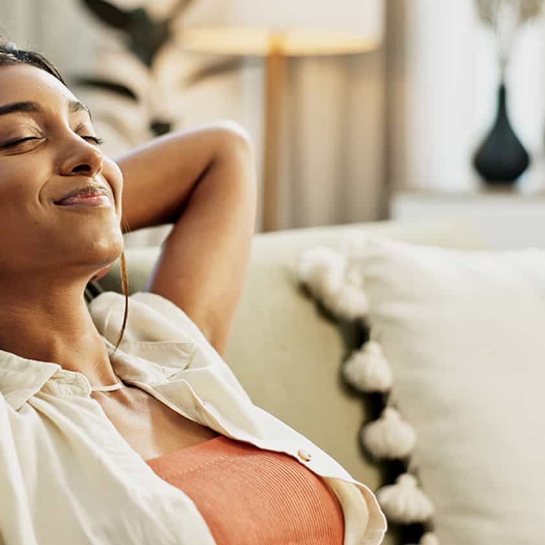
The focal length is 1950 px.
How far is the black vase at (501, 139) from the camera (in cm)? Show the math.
Edge pixels: (506, 85), (474, 171)
Actual size ≈ 14.7 cm
Size in the image = √((506 - 474)² + (171 - 85)²) = 92 px
Depth = focal length · actual size / size in the image = 1950 · 14.7 / 92 = 311.6 cm
